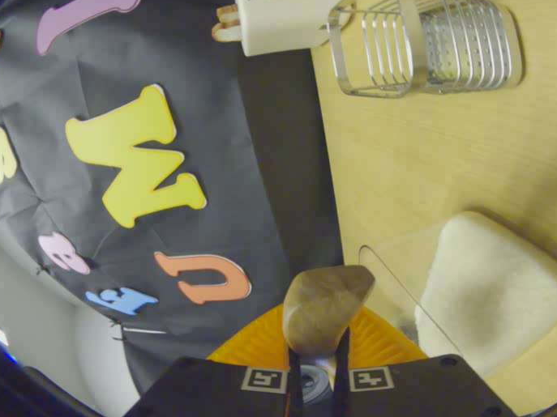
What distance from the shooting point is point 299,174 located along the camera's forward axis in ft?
2.204

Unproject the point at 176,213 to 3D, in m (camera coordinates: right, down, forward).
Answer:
(-0.274, 0.015, 0.677)

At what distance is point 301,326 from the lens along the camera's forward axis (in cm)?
9.2

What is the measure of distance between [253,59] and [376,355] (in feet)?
1.938

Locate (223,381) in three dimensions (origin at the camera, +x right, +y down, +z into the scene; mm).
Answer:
(-20, 62, 66)

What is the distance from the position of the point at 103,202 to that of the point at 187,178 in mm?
274

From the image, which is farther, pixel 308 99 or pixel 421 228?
pixel 308 99

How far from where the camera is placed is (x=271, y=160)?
0.632 meters

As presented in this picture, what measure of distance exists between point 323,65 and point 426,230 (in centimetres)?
43.8

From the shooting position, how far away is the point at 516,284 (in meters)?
0.148

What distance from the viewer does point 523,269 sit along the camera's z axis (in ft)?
0.468

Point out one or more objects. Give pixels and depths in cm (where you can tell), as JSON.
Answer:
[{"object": "rice", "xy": [494, 291]}, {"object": "chopstick holder", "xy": [429, 38]}, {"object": "wooden spoon", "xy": [324, 308], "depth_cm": 9.0}]

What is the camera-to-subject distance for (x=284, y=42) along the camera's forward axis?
339 mm

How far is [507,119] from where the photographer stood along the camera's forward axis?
162mm

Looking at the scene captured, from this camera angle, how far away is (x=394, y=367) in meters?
0.068

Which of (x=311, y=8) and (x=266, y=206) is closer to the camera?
(x=311, y=8)

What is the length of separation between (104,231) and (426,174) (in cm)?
82.1

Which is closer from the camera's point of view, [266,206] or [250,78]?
[250,78]
